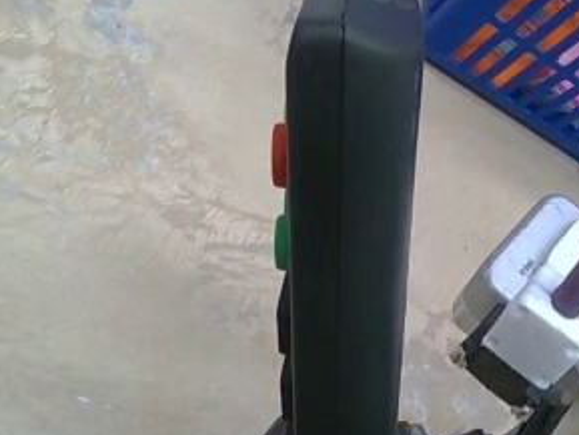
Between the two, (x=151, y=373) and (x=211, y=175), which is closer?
(x=151, y=373)

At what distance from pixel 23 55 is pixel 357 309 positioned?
0.935 feet

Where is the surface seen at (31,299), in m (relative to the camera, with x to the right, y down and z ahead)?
(-0.093, 0.031, 0.296)

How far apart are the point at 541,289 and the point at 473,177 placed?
285mm

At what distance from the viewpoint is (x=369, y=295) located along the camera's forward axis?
8.6 centimetres

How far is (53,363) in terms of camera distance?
0.951 ft

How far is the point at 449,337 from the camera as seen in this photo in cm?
39.0

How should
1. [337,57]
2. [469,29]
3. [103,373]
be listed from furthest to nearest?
[469,29]
[103,373]
[337,57]

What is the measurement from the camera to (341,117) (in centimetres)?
7.7

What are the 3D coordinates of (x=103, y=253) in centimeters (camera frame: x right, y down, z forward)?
(-7.2, 1.5, 31.7)

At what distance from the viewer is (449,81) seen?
1.554 feet

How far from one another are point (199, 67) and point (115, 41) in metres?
0.04

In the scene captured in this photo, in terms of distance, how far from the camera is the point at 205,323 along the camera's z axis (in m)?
0.33

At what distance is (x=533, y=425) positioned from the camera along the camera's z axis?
20.8 centimetres

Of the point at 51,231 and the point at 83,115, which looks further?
the point at 83,115

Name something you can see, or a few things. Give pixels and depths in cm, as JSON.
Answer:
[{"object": "remote control", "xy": [353, 181], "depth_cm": 8.0}]

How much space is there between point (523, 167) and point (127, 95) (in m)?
0.25

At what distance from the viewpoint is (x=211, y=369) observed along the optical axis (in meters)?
0.32
